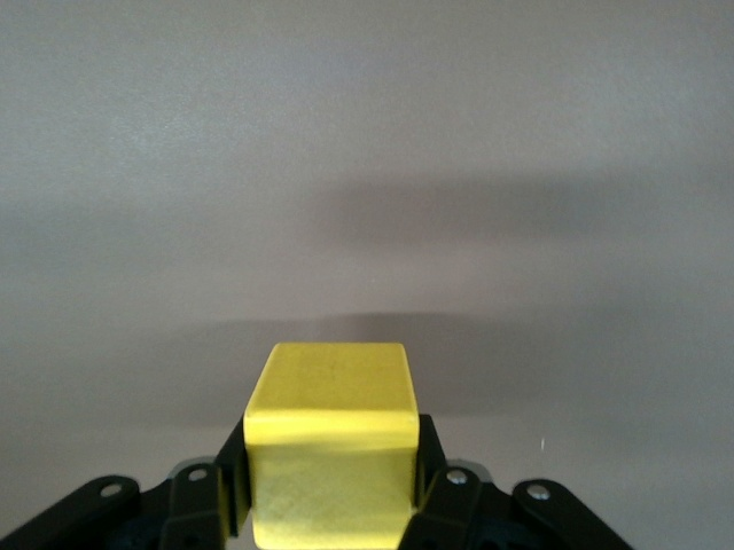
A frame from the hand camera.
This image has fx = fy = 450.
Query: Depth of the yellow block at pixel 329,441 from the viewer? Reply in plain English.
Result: From the lens, the yellow block at pixel 329,441 is about 124mm away.
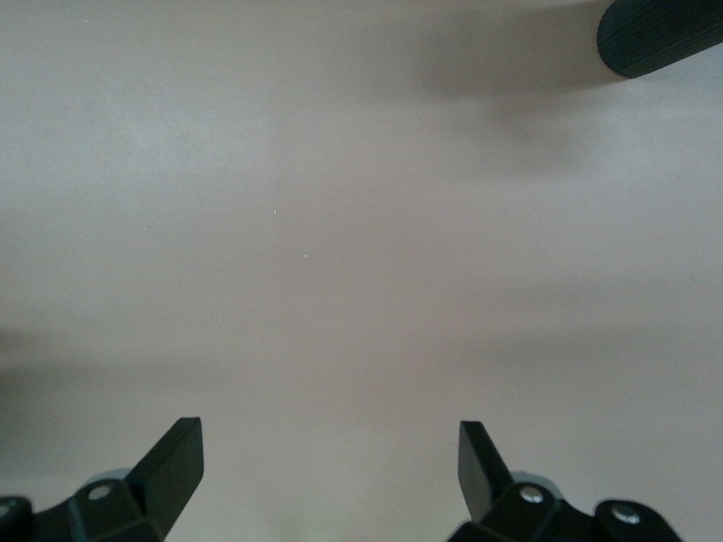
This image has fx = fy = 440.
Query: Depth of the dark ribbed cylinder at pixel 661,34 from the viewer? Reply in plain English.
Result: From the lens, the dark ribbed cylinder at pixel 661,34 is about 407mm away.
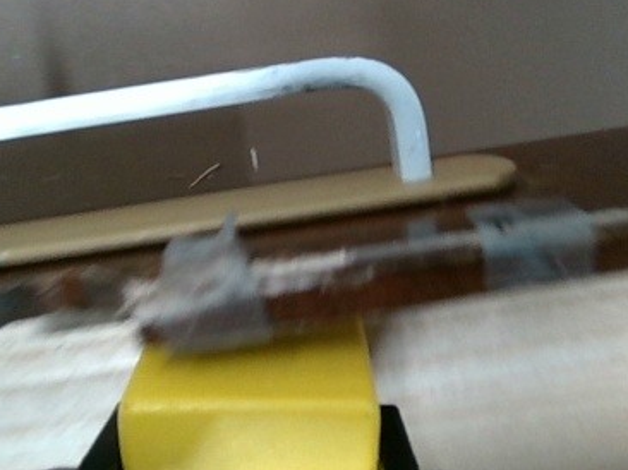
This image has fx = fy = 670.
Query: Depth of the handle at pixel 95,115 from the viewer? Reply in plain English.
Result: From the lens, the handle at pixel 95,115 is about 143mm away.
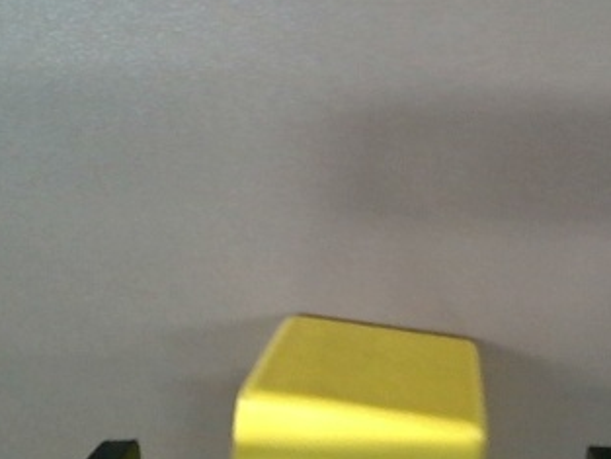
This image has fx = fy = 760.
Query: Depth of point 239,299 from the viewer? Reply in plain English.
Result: From the lens, point 239,299 is about 199mm away.
